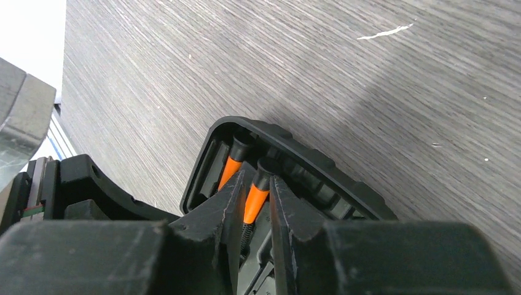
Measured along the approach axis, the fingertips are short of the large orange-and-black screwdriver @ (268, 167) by 1 centimetre.
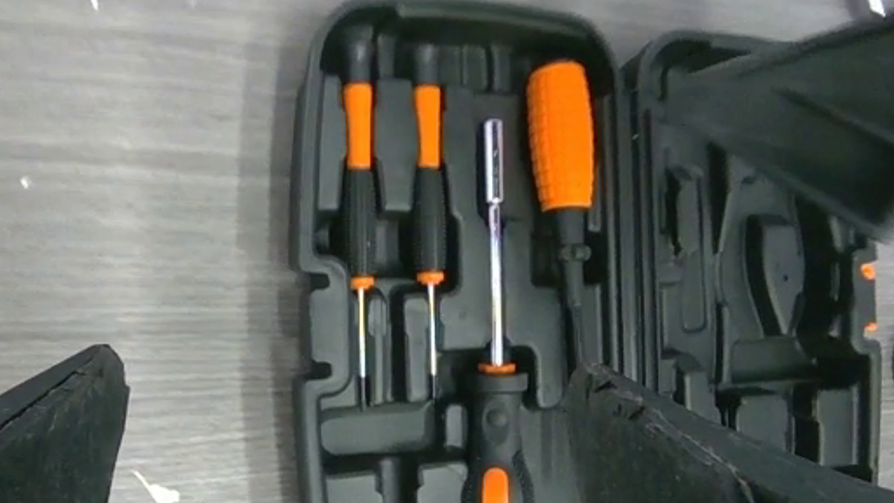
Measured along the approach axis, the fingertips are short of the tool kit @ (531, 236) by 14 centimetres.
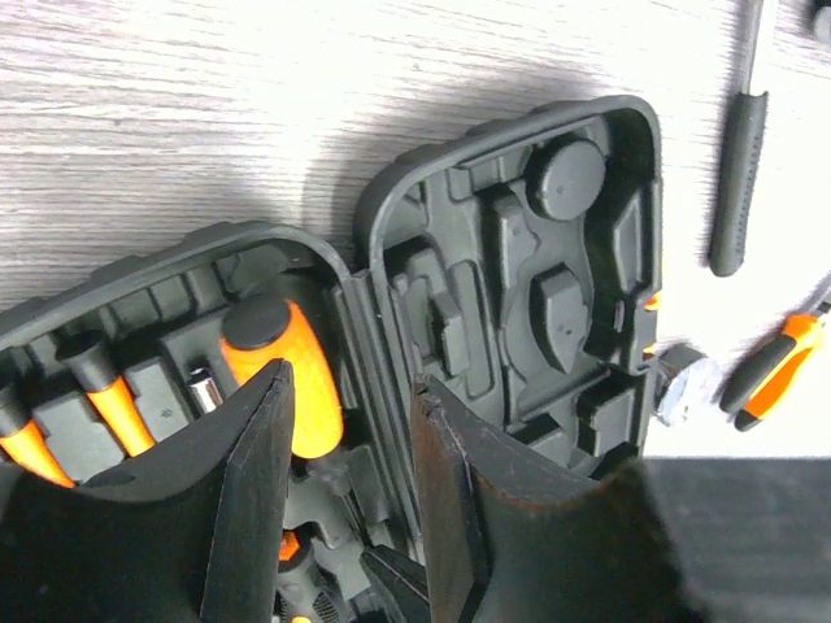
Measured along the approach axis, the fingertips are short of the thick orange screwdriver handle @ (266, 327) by 3 centimetres.
